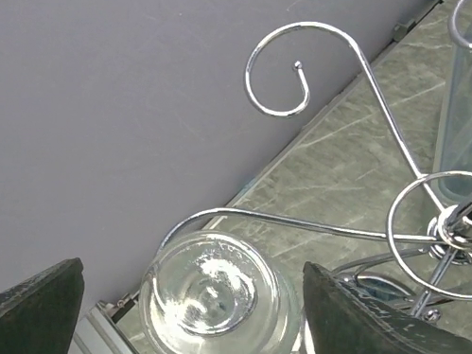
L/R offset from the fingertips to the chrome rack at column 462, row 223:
right 0.100 m
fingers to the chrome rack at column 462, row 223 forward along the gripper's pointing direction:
0.015 m
